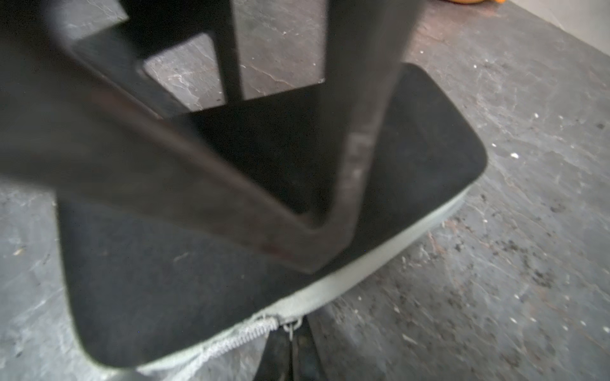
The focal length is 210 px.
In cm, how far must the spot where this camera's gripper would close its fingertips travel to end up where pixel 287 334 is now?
2.2

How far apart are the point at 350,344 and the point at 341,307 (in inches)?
0.56

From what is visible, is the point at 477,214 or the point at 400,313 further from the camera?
the point at 477,214

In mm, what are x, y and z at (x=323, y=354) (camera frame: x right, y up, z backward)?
(13, -67, -94)

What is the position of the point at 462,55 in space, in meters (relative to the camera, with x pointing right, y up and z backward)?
(0.185, 0.138, -0.233)

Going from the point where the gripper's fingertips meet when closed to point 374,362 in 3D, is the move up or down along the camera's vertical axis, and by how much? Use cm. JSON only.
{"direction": "down", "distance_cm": 2.1}

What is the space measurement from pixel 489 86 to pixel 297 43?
193mm

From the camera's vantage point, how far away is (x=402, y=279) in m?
0.114

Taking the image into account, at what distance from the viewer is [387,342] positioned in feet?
0.327

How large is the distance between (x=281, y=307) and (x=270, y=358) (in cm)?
1.3

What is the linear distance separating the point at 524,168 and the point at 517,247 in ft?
0.229

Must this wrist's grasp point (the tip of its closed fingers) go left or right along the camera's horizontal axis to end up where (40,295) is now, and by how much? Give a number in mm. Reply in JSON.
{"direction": "left", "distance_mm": 112}

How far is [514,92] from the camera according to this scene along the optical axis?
21.0 centimetres

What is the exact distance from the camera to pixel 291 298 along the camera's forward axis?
72 mm

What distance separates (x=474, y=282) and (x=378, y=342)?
0.067 metres

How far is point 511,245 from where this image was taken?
132 millimetres

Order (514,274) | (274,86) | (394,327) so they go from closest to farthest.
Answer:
(394,327), (514,274), (274,86)

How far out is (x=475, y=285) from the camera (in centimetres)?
11.8

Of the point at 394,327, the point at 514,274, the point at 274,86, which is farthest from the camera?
the point at 274,86

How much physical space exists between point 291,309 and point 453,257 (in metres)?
0.106

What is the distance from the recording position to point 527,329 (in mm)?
111

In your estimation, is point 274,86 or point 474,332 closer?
point 474,332

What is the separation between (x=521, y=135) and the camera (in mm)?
182

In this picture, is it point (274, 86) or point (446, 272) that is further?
point (274, 86)

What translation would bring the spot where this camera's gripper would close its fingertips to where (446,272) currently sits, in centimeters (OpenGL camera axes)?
(8.5, 0.8, -2.4)

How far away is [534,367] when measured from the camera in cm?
10.3

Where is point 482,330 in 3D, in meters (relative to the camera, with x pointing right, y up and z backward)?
(0.095, -0.066, -0.108)
